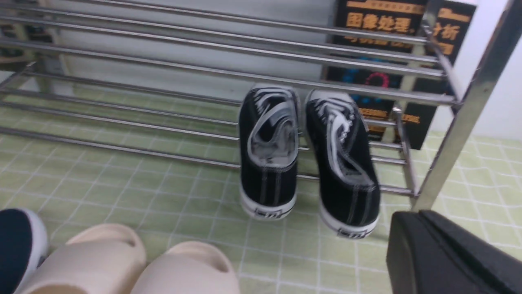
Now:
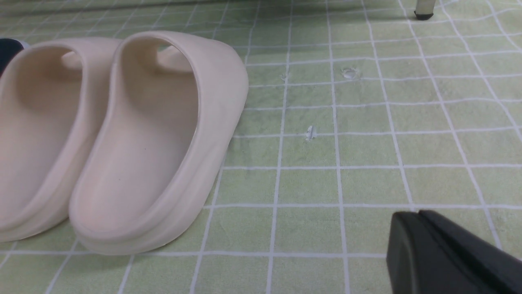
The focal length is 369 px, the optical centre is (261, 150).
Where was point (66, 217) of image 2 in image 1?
out of view
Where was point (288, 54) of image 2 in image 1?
[280, 269]
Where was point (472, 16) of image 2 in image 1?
hidden
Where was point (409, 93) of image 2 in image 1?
out of view
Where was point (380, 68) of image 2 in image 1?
out of view
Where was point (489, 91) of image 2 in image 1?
out of view
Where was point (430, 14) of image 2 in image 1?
hidden
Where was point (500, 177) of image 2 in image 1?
out of view
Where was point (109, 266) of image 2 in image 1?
out of view
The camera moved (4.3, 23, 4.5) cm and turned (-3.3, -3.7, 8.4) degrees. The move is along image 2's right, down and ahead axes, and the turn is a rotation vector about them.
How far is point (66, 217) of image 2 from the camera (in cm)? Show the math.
Same point in image 1: out of view, so can't triangulate
Depth by eye ≈ 29.4 cm
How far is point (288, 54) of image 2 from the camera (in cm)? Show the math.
Same point in image 1: (280, 269)
Lens distortion: small
Without the rotation = (280, 269) rotated by (3.3, 3.7, -8.4) degrees = (319, 241)
Shift in y = 241 − 54 = 187 px
Pixels from centre = 241 − 150 = 91 px
Depth = (focal length × move down − pixels from centre × move ahead) / shift = (369 × 23 − 91 × 4.5) / 187 = (8487 − 409.5) / 187 = 8077.5 / 187 = 43.2 cm
